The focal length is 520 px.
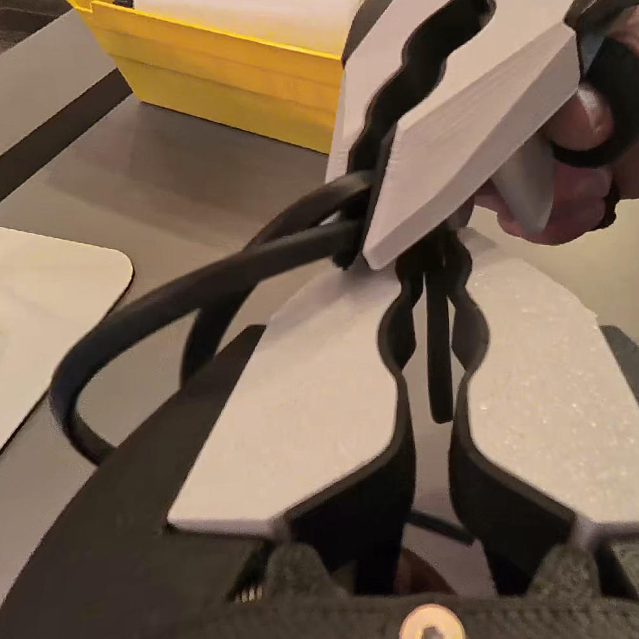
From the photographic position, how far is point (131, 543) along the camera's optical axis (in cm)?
6.9

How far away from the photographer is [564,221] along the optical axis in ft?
0.59

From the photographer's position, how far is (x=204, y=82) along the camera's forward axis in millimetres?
453

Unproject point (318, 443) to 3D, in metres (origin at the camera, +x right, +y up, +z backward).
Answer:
(0.001, -0.017, -0.076)

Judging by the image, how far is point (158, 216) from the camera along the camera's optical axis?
1.439ft

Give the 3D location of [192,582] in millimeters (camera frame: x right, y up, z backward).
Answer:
(-13, -28, -64)

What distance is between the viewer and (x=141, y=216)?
442 mm

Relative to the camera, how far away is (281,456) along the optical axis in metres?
0.08

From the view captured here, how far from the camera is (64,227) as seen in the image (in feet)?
1.48

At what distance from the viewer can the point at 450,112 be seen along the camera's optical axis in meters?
0.10

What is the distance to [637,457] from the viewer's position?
0.06m

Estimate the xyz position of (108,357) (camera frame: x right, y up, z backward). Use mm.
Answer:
(-32, -5, -94)
